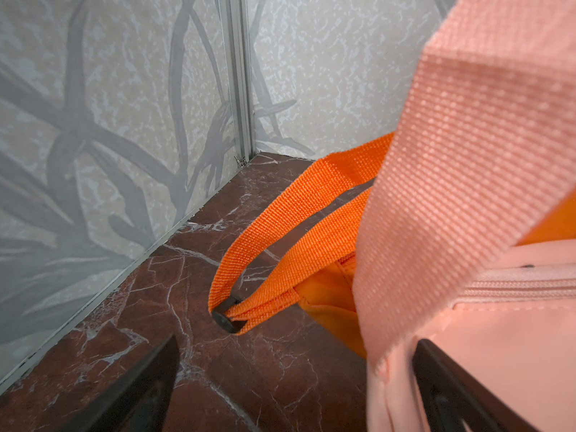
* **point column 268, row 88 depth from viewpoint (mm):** 463
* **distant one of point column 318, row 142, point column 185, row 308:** point column 318, row 142
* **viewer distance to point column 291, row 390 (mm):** 170
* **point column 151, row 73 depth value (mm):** 305
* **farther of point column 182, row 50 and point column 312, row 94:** point column 312, row 94
